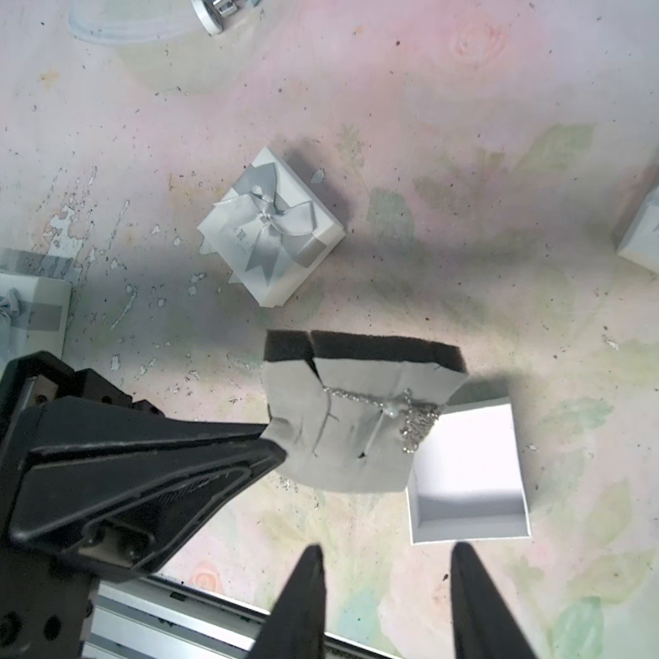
[request] The open box at (x=470, y=490) - right of the hand or not?
[reply] yes
[request] How far forward along the gripper's pointing direction does the open box at (x=470, y=490) sit relative to the gripper's fingertips (cm)? Round it.
[reply] 15
